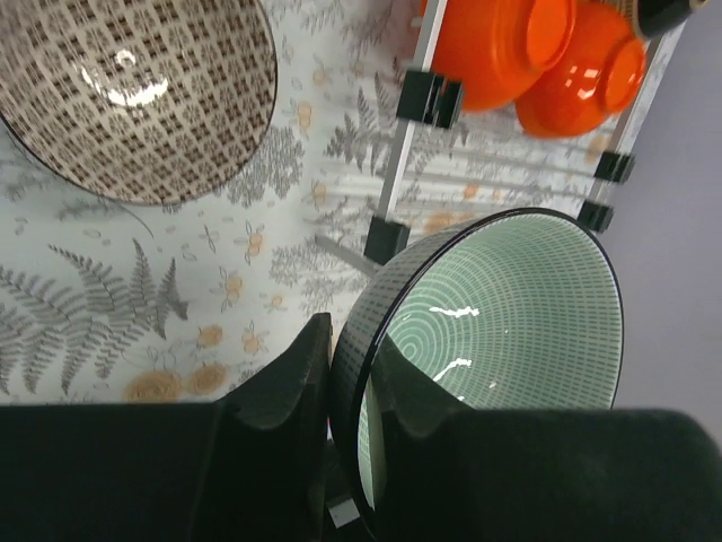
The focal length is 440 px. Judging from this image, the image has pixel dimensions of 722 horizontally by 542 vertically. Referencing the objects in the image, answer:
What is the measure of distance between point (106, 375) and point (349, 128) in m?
0.241

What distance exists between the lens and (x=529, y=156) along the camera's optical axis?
0.480 metres

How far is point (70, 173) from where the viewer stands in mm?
182

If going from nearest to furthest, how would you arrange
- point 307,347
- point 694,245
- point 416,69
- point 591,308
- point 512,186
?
point 307,347 < point 591,308 < point 416,69 < point 512,186 < point 694,245

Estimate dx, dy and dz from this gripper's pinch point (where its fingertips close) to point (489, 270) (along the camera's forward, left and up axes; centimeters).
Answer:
(1.4, -5.2, 2.0)

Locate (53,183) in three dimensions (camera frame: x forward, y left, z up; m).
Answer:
(0.231, 0.157, 0.048)

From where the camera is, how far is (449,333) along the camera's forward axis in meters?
0.178

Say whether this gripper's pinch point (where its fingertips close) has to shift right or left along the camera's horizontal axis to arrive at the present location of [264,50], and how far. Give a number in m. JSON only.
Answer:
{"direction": "left", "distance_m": 0.041}

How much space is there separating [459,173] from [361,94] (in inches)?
5.64

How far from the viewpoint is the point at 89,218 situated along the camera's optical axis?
248 millimetres

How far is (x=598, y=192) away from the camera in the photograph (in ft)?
1.508

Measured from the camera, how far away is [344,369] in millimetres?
116

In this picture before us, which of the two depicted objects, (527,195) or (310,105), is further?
(527,195)

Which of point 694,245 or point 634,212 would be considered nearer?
point 694,245

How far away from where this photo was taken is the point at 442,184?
0.414m

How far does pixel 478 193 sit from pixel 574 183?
0.642 ft

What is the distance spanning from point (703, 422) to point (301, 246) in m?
0.655

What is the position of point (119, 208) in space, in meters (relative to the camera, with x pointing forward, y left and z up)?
(0.255, 0.135, 0.039)

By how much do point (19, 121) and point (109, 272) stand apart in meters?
0.116

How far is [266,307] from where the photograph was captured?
351 millimetres

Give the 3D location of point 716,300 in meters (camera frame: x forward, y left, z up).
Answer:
(0.603, -0.503, -0.035)

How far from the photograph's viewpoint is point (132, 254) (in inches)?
10.66

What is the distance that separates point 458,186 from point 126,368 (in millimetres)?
324

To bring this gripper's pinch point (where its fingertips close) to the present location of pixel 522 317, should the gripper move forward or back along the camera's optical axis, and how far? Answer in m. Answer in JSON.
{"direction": "forward", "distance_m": 0.025}

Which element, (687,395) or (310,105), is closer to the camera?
(310,105)

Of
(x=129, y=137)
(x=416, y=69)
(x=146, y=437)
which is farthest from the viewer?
(x=416, y=69)

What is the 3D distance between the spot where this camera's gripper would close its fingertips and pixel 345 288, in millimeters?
245
